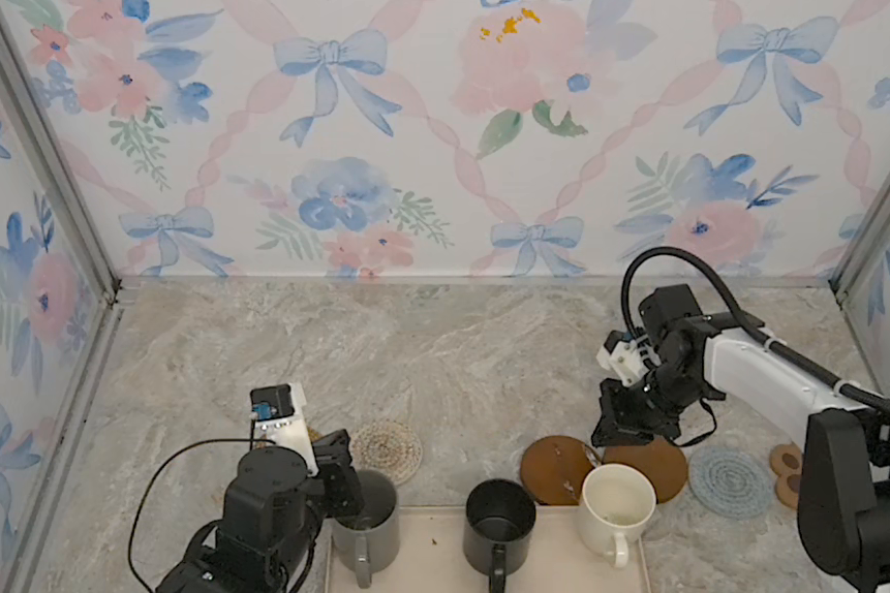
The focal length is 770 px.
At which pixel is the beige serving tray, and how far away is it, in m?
(563, 583), 0.918 m
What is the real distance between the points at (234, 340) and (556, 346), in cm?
48.4
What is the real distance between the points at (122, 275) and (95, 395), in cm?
23.5
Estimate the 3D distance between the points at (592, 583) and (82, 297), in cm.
87.7
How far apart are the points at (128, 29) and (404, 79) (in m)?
0.343
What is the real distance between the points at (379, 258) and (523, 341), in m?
0.269
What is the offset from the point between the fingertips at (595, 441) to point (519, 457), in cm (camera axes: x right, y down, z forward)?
-9.6, 2.3, 2.6
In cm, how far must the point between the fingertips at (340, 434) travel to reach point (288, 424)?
11.5
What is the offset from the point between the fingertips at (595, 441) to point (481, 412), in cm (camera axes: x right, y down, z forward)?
-14.4, -3.3, 7.3
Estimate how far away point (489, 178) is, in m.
1.115
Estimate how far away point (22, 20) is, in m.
0.930
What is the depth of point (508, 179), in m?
1.113
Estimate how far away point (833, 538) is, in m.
0.577
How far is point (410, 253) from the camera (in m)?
1.230
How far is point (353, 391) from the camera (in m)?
1.098
